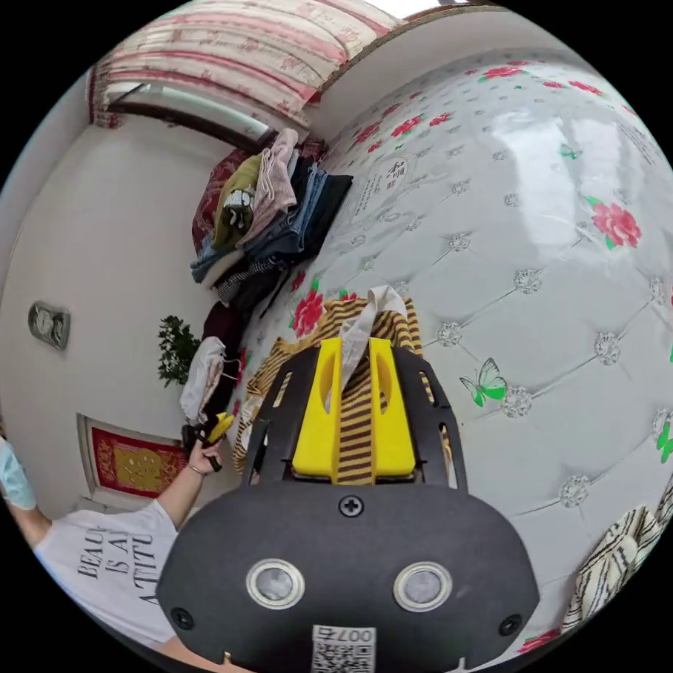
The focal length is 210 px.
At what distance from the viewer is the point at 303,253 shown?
911 mm

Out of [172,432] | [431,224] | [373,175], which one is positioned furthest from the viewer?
[172,432]

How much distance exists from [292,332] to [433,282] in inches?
22.58

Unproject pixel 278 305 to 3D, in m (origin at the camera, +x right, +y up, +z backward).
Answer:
(-0.299, 0.159, -1.050)

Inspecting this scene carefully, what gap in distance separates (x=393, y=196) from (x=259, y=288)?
922 millimetres

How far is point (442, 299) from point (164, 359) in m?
1.931

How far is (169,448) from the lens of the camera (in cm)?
175.9

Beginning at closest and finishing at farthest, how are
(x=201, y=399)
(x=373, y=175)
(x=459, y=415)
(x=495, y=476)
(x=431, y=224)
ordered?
(x=495, y=476) < (x=459, y=415) < (x=431, y=224) < (x=373, y=175) < (x=201, y=399)

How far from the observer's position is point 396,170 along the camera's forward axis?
2.144 feet

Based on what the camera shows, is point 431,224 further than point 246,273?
No

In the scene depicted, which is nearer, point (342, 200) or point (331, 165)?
point (342, 200)

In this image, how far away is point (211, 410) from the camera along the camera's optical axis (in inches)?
44.74

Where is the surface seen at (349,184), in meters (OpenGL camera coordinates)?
(0.059, 0.772, -0.912)

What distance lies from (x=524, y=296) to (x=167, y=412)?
2702 mm

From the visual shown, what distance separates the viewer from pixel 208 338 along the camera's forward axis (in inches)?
49.46

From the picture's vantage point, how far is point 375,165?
0.806 metres

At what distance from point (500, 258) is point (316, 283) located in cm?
63.8

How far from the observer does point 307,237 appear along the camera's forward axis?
0.865 meters

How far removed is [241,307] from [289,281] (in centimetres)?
52.0

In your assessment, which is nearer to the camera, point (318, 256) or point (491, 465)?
point (491, 465)

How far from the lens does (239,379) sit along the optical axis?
118.7 centimetres

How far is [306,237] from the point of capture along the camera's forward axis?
2.826 feet

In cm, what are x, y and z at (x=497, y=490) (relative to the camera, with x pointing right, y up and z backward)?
(22.0, -20.8, -18.4)
